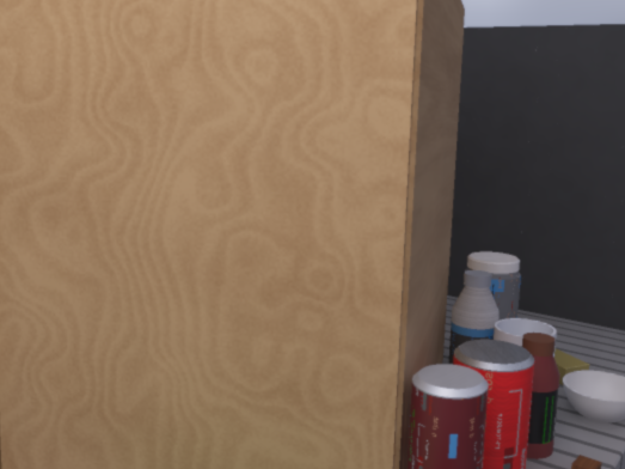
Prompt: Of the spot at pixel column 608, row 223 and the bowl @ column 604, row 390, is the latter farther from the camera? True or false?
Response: false

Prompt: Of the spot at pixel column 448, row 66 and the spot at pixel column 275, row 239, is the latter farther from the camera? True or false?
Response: false

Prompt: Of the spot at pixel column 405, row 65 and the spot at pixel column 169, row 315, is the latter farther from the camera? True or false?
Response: true

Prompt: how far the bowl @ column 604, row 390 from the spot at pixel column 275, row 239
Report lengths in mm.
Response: 479

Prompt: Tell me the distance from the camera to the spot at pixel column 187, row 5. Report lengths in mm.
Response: 452

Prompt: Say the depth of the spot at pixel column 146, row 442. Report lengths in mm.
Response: 518

